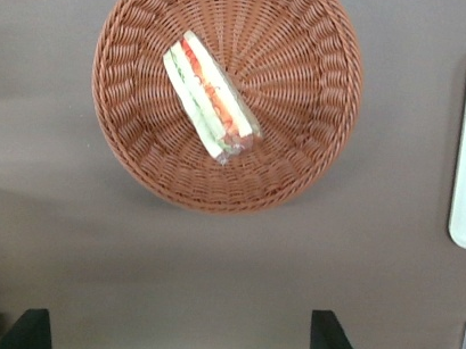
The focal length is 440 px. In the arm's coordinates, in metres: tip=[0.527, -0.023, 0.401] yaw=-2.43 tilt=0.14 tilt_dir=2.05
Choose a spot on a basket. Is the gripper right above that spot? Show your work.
Basket: at (266, 16)
Where the gripper would land: (212, 142)
Gap right in the image ~ 0.058 m
Gap up in the image ~ 0.121 m
Image right, in the arm's axes = (cos(yaw), sin(yaw)) = (cos(-2.43), sin(-2.43)) = (-0.757, -0.653)
Image up, in the arm's axes = (-sin(yaw), cos(yaw)) = (0.653, -0.757)
Move = gap right * image right + gap up * image up = 0.058 * (-0.757, -0.653) + 0.121 * (0.653, -0.757) = (0.035, -0.129) m
Goal = tip + move = (0.527, -0.023) + (0.035, -0.129) = (0.562, -0.152) m
Distance to move = sqrt(0.035**2 + (-0.129)**2) = 0.134 m
Lined up (within 0.02 m)? 0.134 >= 0.02, so no
